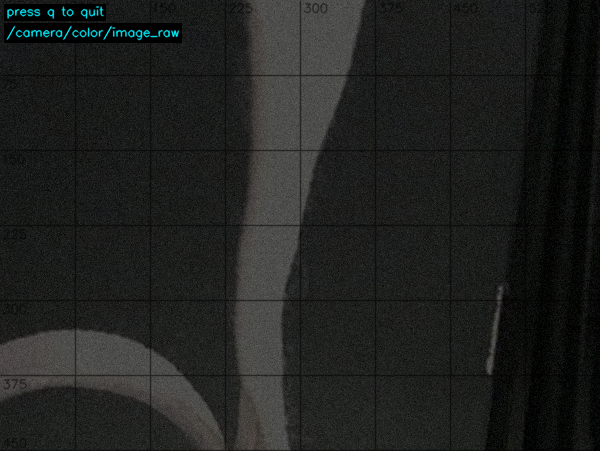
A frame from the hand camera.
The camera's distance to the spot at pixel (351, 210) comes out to 11.9 inches.
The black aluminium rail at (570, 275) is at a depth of 13.9 inches.
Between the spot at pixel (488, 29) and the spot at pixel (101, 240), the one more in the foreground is the spot at pixel (101, 240).
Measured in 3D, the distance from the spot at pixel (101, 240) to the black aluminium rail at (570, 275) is 8.3 inches.
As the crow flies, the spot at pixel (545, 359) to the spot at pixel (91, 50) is 8.3 inches.
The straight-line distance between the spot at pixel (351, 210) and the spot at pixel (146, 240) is 3.4 inches.
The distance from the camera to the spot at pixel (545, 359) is 12.8 inches.
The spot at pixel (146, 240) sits 9.8 inches from the camera.
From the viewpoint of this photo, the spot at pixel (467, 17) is 15.9 inches away.
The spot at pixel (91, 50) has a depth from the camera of 10.6 inches.
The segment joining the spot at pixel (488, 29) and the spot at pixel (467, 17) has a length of 0.5 inches.
